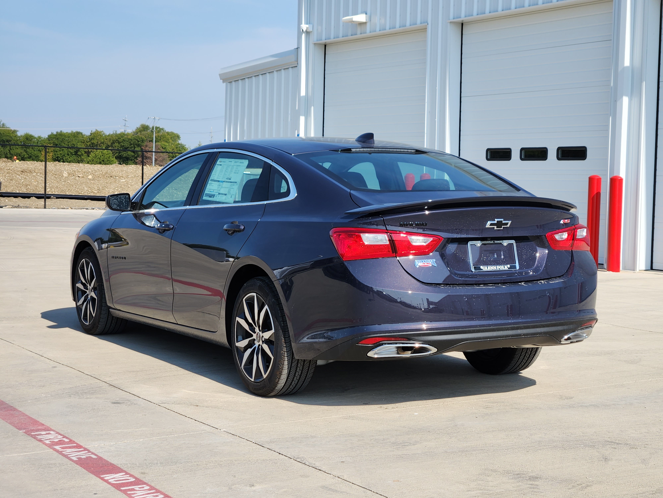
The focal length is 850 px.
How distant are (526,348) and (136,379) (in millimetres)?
2497

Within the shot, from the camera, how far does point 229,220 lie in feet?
17.3

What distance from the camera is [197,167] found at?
6.07m

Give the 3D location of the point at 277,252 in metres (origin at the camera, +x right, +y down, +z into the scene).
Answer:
(-0.31, 0.02, 4.79)

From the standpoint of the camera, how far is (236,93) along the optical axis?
21.7m

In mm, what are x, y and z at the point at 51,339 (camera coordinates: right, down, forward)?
(-2213, 715, 6742)

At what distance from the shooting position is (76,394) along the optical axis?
4.96 m

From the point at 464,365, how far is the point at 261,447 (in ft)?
7.91

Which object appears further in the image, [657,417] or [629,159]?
[629,159]

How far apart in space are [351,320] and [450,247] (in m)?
0.65

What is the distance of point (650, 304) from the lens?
29.6ft

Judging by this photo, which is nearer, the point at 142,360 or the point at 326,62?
the point at 142,360

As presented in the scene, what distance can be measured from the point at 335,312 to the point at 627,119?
8981mm

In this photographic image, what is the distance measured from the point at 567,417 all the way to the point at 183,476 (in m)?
2.15

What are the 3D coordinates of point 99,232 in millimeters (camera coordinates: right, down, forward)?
(-1852, -130, 6797)

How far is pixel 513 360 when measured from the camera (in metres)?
5.57

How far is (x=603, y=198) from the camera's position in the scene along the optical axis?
12.5 metres

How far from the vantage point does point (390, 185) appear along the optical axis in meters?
4.95

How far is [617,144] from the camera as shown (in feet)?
39.8

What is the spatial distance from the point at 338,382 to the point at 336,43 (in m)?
13.3

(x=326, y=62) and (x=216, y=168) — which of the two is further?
(x=326, y=62)

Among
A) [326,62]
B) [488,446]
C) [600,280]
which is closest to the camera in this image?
[488,446]

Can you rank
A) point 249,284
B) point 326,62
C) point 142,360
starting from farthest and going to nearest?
point 326,62 > point 142,360 > point 249,284
